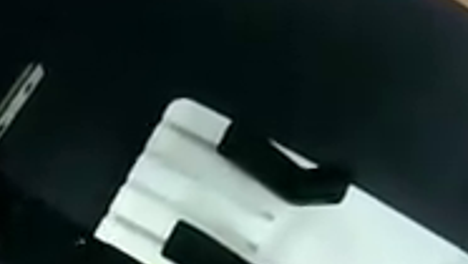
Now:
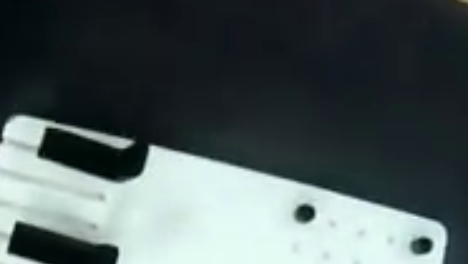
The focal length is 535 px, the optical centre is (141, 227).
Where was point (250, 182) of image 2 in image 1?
[420, 238]
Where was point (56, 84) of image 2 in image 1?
[223, 79]
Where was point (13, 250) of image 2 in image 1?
[168, 253]
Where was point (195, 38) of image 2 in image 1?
[380, 75]
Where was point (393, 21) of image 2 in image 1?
out of view
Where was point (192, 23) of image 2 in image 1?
[379, 59]
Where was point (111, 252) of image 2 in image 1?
out of view
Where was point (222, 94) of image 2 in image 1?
[401, 140]
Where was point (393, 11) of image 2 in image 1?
out of view
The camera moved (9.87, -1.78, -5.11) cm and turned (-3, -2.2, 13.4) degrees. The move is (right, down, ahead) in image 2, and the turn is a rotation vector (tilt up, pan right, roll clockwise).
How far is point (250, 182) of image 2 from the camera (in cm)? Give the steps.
Same point in image 1: (420, 238)
Lens distortion: too large to triangulate
Depth by eye ≈ 32.1 cm
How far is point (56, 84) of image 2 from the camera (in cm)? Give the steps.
Same point in image 1: (223, 79)
Lens distortion: too large to triangulate
Depth by eye ≈ 34.9 cm
